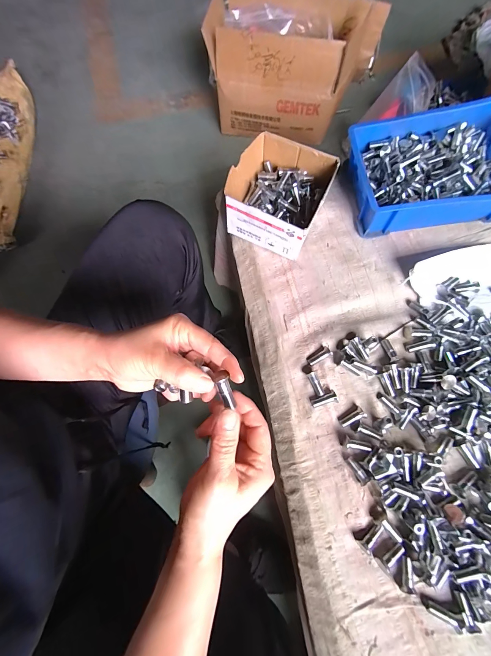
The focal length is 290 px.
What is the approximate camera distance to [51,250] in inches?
34.18

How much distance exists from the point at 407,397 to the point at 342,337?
120mm

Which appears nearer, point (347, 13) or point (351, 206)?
point (351, 206)

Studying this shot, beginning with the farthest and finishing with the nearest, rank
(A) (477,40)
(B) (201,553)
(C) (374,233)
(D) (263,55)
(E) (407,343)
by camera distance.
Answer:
(A) (477,40)
(D) (263,55)
(C) (374,233)
(E) (407,343)
(B) (201,553)

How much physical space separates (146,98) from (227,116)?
15.50 inches

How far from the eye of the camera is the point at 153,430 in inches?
21.23

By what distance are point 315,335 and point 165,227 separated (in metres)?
0.262

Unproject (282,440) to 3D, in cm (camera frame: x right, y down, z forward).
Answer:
(5.2, 15.8, 40.2)

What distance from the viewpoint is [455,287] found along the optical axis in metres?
0.460

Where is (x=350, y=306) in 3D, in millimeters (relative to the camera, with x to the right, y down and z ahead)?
(167, -33, 455)

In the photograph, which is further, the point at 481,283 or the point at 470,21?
the point at 470,21

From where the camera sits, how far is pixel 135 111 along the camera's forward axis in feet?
3.451

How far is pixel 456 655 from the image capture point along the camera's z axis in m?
0.320

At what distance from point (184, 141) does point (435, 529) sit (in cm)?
118.9

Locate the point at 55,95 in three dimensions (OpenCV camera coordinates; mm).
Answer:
(-756, -920, 1139)

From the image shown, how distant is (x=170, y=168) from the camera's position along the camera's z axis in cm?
98.2

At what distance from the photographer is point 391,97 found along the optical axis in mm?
783

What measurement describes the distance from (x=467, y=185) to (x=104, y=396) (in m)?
0.659

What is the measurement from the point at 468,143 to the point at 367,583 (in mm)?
653

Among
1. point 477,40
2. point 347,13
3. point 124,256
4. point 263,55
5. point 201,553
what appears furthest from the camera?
point 477,40

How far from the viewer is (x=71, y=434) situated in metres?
0.336

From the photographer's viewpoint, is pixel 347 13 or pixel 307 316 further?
pixel 347 13

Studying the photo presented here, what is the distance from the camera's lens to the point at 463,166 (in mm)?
462
